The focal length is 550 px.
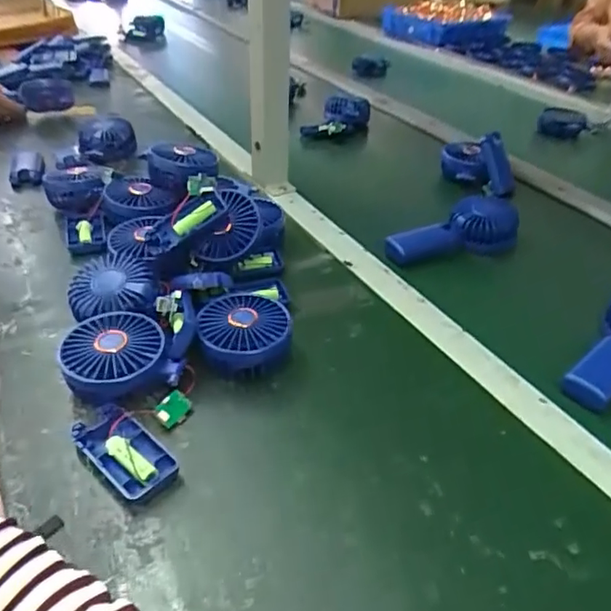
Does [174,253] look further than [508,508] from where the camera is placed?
Yes

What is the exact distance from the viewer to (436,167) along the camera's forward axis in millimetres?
1005

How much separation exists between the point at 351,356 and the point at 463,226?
0.268m

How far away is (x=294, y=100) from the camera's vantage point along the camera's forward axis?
1168mm

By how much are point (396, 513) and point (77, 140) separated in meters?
0.725

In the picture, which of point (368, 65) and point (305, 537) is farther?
point (368, 65)

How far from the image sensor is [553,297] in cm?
71.6

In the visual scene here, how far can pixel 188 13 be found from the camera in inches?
63.53

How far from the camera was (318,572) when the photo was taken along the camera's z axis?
1.213 ft

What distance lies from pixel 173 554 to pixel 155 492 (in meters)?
0.049

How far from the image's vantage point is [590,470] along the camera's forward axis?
0.438 metres

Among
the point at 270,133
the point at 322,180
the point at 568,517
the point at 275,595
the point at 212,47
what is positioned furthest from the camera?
the point at 212,47

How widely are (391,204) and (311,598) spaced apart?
2.532 feet

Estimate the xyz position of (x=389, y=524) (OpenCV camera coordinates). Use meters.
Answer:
(0.061, 0.158, 0.401)

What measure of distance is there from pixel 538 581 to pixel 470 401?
0.164 meters

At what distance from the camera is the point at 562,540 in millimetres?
394

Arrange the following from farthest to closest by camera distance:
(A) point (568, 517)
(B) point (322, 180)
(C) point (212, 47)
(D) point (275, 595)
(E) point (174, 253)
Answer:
(C) point (212, 47)
(B) point (322, 180)
(E) point (174, 253)
(A) point (568, 517)
(D) point (275, 595)

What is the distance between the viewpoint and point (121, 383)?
46.2 centimetres

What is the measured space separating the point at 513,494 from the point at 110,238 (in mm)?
488

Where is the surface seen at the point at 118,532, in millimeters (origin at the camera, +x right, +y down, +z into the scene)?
(-132, 160, 390)

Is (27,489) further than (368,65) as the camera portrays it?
No

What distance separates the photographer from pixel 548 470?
0.437 m

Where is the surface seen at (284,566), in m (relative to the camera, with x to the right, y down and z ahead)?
(-0.014, 0.175, 0.372)
